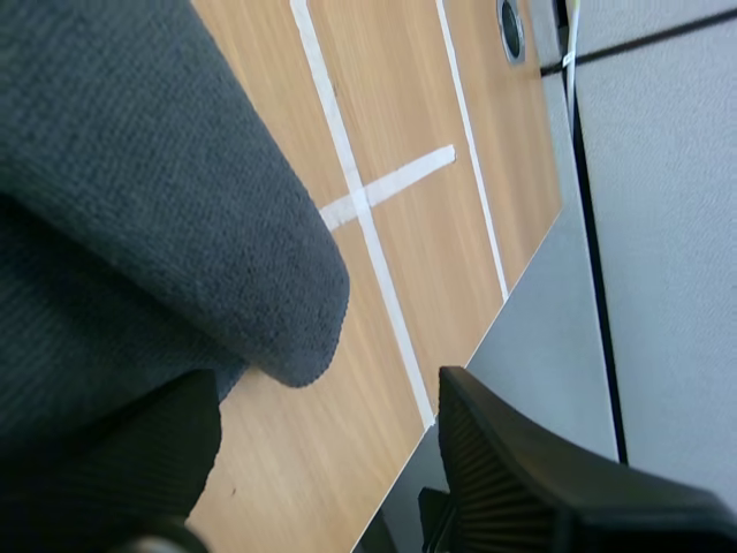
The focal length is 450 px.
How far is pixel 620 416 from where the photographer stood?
27.25 inches

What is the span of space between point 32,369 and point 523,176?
1.485 ft

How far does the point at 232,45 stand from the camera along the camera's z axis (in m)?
0.166

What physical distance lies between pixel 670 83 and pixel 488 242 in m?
0.315

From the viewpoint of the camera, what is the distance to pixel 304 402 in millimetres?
189

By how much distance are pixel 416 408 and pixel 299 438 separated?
0.097 m

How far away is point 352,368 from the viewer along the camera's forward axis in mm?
217

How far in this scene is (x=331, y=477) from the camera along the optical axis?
0.200 meters

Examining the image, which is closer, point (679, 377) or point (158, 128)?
point (158, 128)

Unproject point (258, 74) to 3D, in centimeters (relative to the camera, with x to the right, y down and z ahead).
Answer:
(-4.7, -7.9, 17.6)

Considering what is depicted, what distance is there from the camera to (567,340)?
0.683 m

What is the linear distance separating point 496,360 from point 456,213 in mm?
501

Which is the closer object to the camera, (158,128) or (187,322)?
(158,128)

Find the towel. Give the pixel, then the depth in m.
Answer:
[149, 220], 0.098 m

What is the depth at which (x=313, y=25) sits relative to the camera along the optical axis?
205mm

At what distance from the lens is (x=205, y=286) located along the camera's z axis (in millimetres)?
113

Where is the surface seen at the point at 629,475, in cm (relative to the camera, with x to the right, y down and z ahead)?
(3.5, 2.8, 6.2)

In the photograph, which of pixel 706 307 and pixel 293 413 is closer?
pixel 293 413
